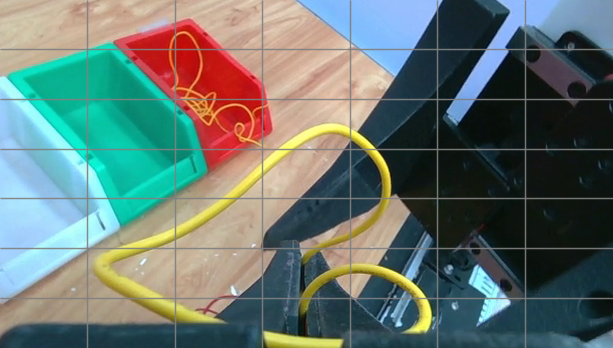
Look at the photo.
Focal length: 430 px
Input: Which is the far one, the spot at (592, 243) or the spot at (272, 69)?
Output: spot at (272, 69)
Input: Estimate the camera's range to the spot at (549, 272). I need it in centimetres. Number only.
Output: 16.6
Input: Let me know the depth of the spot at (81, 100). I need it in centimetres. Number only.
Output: 51.9
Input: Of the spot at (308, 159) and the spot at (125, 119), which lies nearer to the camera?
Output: spot at (125, 119)
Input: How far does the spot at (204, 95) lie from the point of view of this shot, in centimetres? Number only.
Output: 60.4
